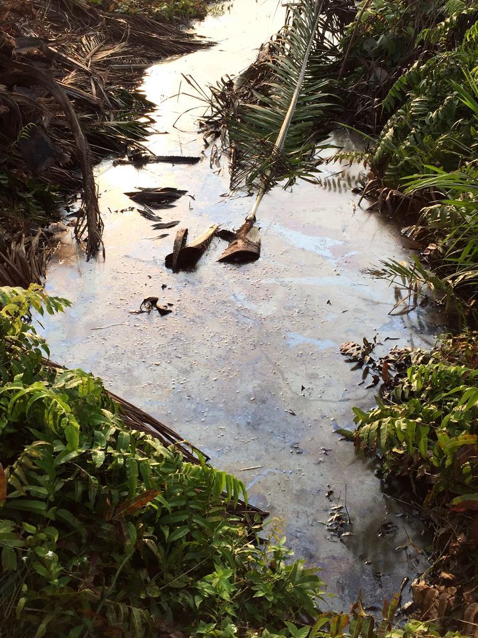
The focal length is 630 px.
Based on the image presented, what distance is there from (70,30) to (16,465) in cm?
572

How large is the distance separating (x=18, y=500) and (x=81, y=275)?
6.21 feet

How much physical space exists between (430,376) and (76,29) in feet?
17.9

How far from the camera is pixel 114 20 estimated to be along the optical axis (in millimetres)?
6674

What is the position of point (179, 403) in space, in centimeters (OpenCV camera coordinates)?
(-25, 35, 267)

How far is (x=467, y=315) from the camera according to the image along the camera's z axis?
3089mm

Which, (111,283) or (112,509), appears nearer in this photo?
(112,509)

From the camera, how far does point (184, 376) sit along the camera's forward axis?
9.16ft

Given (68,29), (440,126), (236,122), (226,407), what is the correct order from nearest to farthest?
1. (226,407)
2. (440,126)
3. (236,122)
4. (68,29)

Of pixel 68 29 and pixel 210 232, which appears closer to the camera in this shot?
pixel 210 232

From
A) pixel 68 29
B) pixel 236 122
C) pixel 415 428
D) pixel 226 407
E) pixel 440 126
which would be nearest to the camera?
pixel 415 428

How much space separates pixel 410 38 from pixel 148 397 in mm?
4009

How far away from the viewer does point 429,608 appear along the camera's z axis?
1.95 meters

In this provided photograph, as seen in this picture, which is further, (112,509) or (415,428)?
(415,428)

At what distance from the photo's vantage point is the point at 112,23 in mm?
6644

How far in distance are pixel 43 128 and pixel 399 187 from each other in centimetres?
241

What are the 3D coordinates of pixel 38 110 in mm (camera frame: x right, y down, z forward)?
(-1360, -1414, 4206)

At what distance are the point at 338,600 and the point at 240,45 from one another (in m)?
6.20

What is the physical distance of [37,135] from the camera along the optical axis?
4.15 meters

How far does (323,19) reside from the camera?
5636 mm

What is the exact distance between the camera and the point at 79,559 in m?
1.65

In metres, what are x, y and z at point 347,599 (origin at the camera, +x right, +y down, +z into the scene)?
(0.34, 0.89, 2.05)

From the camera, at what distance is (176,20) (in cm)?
754
